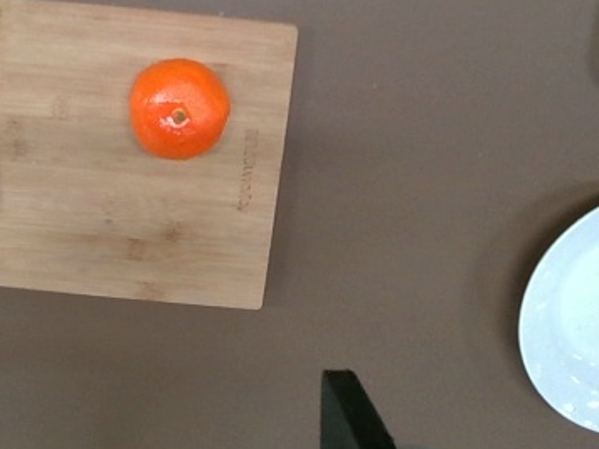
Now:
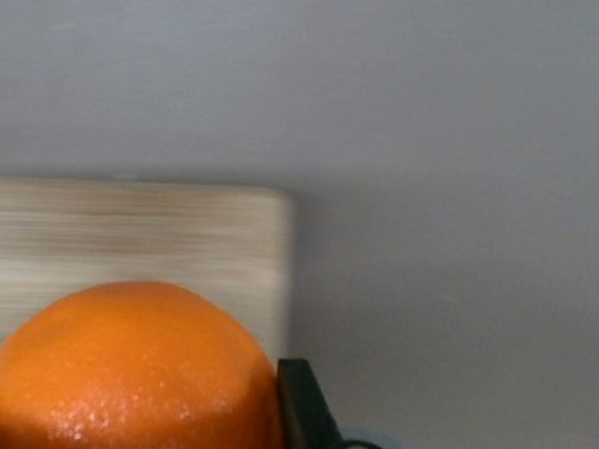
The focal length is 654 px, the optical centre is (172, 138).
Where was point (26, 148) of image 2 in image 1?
out of view
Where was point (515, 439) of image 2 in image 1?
[400, 157]
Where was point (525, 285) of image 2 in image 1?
[412, 81]
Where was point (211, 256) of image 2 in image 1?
[259, 52]
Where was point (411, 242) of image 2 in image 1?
[357, 55]
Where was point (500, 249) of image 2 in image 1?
[401, 62]
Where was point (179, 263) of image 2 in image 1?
[244, 55]
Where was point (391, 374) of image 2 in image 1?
[341, 120]
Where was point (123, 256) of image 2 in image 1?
[218, 50]
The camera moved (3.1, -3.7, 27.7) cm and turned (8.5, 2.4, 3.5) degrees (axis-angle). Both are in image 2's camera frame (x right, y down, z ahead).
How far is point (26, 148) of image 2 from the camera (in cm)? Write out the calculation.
Same point in image 1: out of view, so can't triangulate
Depth ≈ 24.7 cm
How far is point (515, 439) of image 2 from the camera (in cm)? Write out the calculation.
Same point in image 1: (400, 157)
Lens distortion: small
With the camera's turn undone = (400, 157) rotated by (-8.5, -2.4, -3.5) degrees = (376, 241)
Shift in y = 241 − 439 = -198 px
Pixels from centre = 241 − 138 = 103 px
Depth = (focal length × move down − pixels from centre × move ahead) / shift = (654 × (-3.7) − 103 × 27.7) / (-198) = (-2419.8 − 2853.1) / (-198) = -5272.9 / (-198) = 26.6 cm
